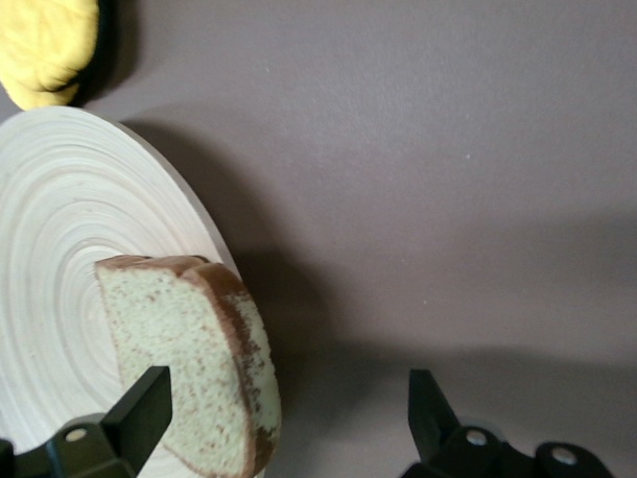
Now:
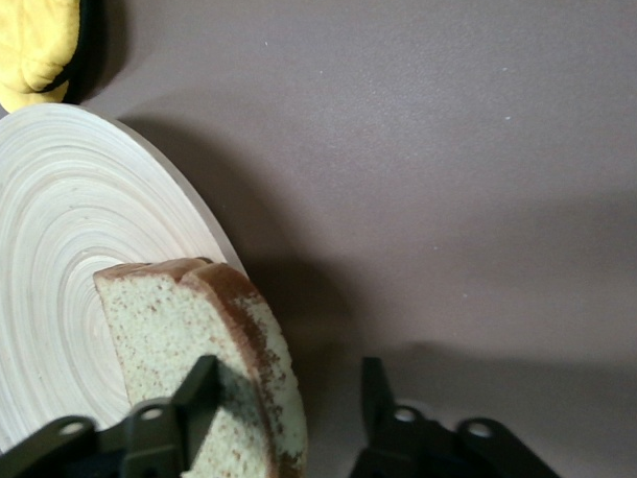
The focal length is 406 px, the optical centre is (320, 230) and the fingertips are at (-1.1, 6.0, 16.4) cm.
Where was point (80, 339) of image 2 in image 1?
[75, 321]
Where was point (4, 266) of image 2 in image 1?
[4, 250]
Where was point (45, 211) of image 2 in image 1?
[49, 201]
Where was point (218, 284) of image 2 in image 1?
[214, 281]
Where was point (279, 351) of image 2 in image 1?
[260, 342]
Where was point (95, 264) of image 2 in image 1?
[95, 253]
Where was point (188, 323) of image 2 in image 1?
[184, 312]
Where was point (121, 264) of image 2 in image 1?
[121, 255]
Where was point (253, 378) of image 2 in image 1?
[237, 364]
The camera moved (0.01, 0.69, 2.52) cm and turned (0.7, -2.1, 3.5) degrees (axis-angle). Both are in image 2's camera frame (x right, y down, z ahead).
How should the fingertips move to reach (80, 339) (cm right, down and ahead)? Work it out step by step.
Match in image 1: (75, 321)
Lens distortion: small
With the camera's turn undone = (75, 321) rotated by (-0.7, 2.1, -3.5) degrees = (100, 338)
Shift in x = 100 - 80 = 20 px
Pixels from centre = 100 - 320 = -220 px
Depth = (focal length * move right - pixels from centre * move ahead) / shift = (406 * 0.01 - (-220) * 2.52) / 20 = (4.06 - (-554.4)) / 20 = 558.46 / 20 = 27.9 cm
Right of the camera ≈ -16.7 cm
Down from the camera ≈ 7.6 cm
From the fingertips = (right, down, depth) - fingertips = (-16.7, 7.6, 27.9) - (-1.1, 6.0, 16.4) = (-15.6, 1.6, 11.5) cm
Is that point where the fingertips would close? no
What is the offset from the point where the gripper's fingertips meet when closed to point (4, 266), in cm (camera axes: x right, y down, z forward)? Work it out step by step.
Match in image 1: (4, 250)
Lens distortion: small
With the camera's turn undone = (4, 250) rotated by (-0.7, 2.1, -3.5) degrees = (29, 273)
Shift in x = 29 - 4 = 25 px
Pixels from centre = 29 - 320 = -291 px
Depth = (focal length * move right - pixels from centre * move ahead) / shift = (406 * 0.01 - (-291) * 2.52) / 25 = (4.06 - (-733.32)) / 25 = 737.38 / 25 = 29.5 cm
Right of the camera ≈ -23.3 cm
Down from the camera ≈ 2.7 cm
From the fingertips = (right, down, depth) - fingertips = (-23.3, 2.7, 29.5) - (-1.1, 6.0, 16.4) = (-22.2, -3.3, 13.1) cm
Is that point where the fingertips would close? no
